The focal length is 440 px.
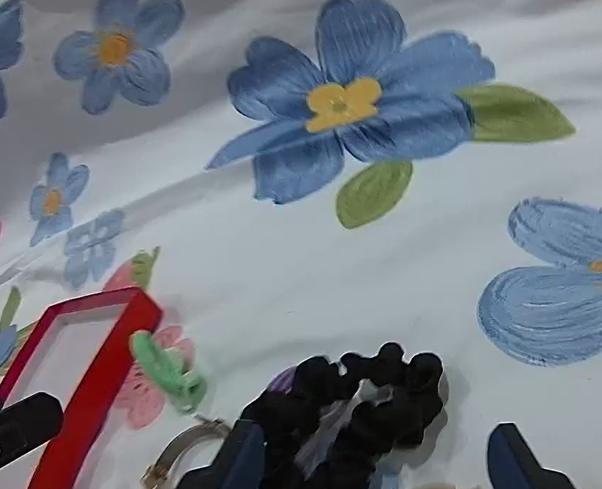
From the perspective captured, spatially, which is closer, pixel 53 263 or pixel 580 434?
pixel 580 434

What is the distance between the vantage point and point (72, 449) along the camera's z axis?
0.243 meters

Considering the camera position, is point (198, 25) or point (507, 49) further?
point (198, 25)

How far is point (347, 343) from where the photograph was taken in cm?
21.5

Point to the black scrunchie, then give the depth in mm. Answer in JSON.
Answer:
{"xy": [355, 431], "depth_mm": 156}

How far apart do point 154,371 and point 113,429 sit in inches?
2.49

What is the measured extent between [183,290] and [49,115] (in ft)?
1.291

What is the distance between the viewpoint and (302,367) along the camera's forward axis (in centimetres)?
17.3

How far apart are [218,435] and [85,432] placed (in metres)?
0.115

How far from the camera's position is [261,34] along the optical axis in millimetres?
451

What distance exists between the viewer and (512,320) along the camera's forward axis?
174mm

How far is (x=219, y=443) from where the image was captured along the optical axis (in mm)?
209

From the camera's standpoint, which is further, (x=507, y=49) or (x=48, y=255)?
(x=48, y=255)

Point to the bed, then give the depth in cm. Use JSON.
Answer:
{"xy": [434, 1], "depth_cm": 39.5}

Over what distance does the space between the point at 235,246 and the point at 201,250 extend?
0.037 m

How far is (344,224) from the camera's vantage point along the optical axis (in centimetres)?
29.0

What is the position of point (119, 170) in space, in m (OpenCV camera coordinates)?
(-0.231, -0.099, 0.522)

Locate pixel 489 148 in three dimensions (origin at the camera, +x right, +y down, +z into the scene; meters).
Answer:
(0.132, -0.073, 0.292)

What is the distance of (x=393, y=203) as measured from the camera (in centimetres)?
28.5
